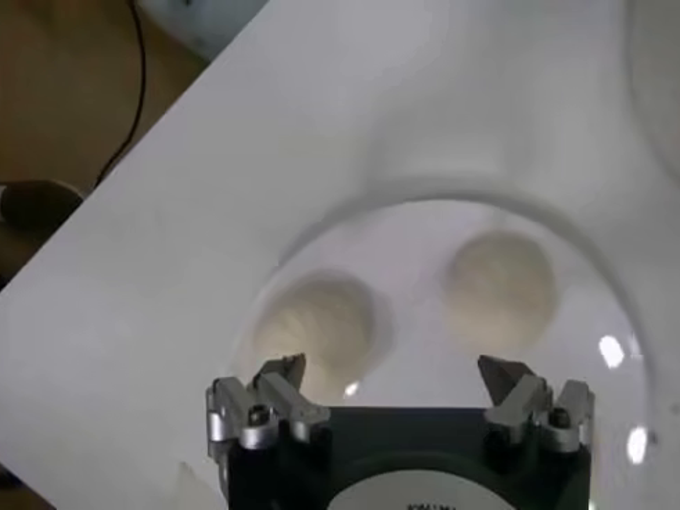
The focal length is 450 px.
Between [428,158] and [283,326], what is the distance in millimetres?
162

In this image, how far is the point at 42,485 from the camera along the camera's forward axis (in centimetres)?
34.4

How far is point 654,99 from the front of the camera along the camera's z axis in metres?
0.331

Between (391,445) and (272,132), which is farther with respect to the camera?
(272,132)

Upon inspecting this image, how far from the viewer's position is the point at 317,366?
331mm

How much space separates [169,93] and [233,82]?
855 mm

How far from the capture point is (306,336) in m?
0.327

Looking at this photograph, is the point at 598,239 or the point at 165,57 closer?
the point at 598,239

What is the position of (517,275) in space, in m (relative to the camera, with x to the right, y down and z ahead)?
(0.128, 0.015, 0.319)

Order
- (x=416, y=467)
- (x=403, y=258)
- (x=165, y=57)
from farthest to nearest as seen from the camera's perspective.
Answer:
(x=165, y=57), (x=403, y=258), (x=416, y=467)

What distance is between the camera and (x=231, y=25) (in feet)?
2.935

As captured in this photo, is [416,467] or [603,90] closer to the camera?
[416,467]

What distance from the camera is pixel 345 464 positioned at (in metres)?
0.135

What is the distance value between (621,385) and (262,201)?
0.965 feet

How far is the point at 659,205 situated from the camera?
33.4 centimetres

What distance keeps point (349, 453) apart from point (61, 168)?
3.904 feet

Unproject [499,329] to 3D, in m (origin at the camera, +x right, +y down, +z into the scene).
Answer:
(0.118, 0.055, 0.329)

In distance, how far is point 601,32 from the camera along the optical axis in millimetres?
330

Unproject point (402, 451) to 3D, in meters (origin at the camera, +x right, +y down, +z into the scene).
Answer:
(0.020, 0.061, 0.140)

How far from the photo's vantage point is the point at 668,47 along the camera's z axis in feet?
1.084

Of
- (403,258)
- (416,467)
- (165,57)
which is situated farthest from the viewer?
(165,57)

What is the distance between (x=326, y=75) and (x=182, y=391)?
0.255 meters

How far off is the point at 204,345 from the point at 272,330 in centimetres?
5.6
